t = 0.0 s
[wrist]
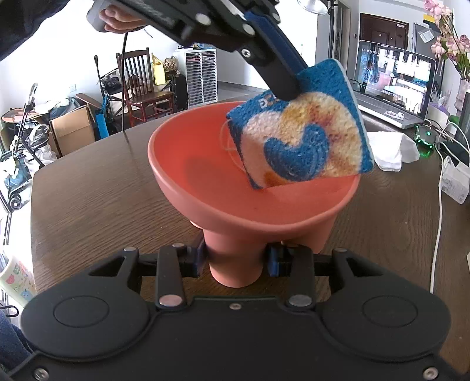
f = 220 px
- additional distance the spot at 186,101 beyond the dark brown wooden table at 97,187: 2497 millimeters
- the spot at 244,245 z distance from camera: 98 millimeters
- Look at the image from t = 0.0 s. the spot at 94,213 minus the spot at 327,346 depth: 153 millimeters
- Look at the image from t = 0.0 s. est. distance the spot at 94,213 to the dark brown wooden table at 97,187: 51 millimeters
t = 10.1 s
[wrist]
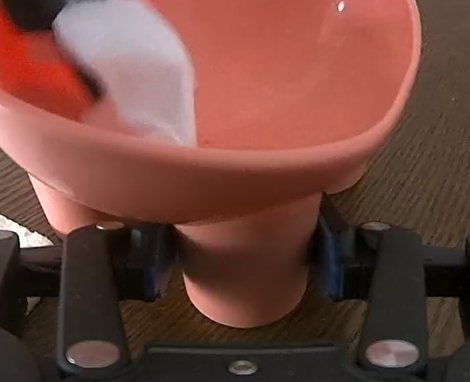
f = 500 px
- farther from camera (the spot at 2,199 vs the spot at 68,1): the spot at 2,199
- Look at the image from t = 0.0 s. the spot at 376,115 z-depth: 461 millimeters
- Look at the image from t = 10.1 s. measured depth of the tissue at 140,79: 105 millimeters
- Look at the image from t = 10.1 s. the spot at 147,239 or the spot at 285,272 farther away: the spot at 285,272
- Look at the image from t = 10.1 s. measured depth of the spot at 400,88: 107 millimeters
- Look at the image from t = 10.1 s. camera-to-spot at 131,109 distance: 103 millimeters
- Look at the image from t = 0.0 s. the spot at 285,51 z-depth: 110 millimeters
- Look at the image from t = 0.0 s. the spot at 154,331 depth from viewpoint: 43 millimeters
